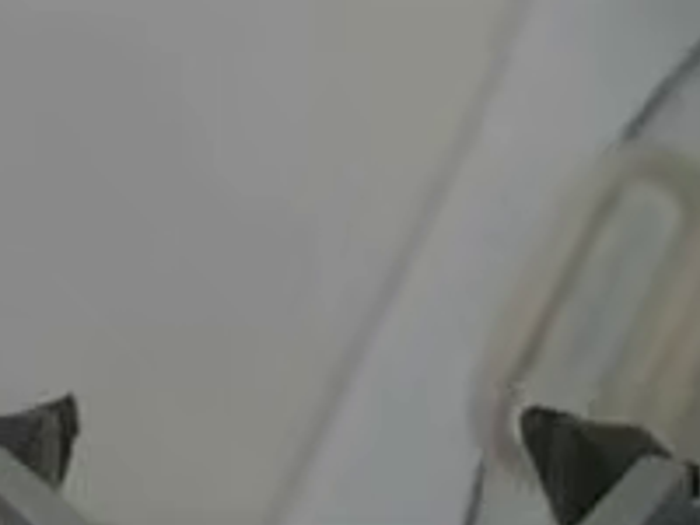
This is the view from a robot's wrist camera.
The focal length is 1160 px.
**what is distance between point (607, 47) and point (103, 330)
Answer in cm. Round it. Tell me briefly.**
30 centimetres or so.

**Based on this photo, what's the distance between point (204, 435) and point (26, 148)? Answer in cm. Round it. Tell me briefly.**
18 centimetres

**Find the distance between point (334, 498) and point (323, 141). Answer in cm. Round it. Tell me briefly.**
About 18 centimetres apart.

